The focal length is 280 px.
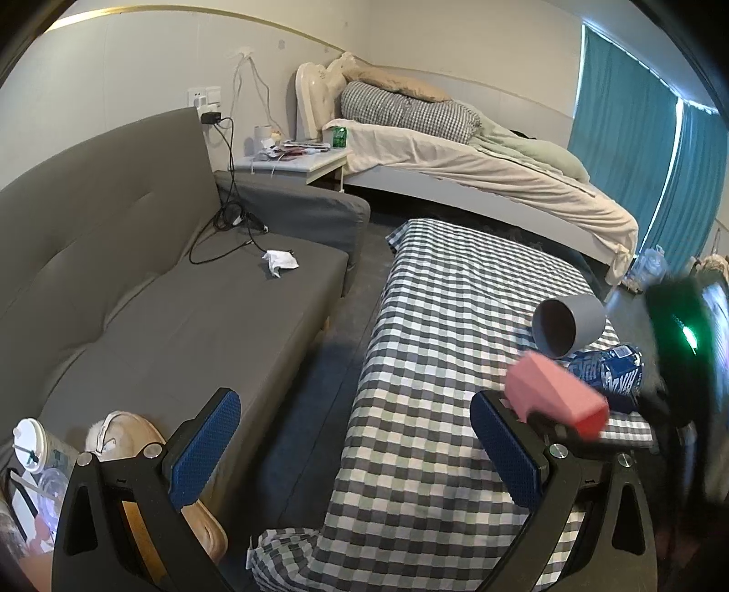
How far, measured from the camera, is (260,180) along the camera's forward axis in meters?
0.796

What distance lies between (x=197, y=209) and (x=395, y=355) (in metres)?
0.790

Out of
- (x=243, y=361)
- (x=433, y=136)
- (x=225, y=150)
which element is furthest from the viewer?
(x=433, y=136)

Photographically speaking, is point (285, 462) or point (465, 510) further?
point (285, 462)

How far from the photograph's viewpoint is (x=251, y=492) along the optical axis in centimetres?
51.3

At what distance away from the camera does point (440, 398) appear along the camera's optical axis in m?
0.231

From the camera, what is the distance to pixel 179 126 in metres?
0.576

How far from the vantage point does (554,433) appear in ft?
0.358

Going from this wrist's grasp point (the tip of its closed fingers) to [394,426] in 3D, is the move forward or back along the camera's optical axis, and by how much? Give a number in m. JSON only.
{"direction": "forward", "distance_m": 0.081}

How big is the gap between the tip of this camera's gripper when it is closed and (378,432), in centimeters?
9.8

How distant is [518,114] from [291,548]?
311.3 cm

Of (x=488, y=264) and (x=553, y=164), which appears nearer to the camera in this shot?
(x=488, y=264)

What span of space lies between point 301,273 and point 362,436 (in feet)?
1.799

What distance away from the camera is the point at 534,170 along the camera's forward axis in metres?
1.105

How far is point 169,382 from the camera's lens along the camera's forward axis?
42.9 centimetres

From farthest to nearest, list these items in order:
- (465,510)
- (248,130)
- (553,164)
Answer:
1. (553,164)
2. (248,130)
3. (465,510)

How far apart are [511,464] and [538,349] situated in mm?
275

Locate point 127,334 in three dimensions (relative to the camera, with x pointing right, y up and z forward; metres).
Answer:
(-0.520, -0.052, 0.486)

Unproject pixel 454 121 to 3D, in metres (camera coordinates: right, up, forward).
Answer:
(0.549, 1.051, 1.213)

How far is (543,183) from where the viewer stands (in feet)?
3.531

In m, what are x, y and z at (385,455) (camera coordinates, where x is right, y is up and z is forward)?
(0.023, -0.108, 0.192)

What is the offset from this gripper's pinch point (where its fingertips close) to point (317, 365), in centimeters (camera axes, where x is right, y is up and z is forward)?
(-10.6, -12.0, 66.9)

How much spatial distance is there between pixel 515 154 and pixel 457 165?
59.4 centimetres

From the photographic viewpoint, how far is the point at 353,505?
16.1 cm

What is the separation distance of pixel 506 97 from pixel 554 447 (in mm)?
3011

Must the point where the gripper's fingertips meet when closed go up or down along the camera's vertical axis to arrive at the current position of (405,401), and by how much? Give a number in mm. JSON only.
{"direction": "down", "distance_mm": 42}
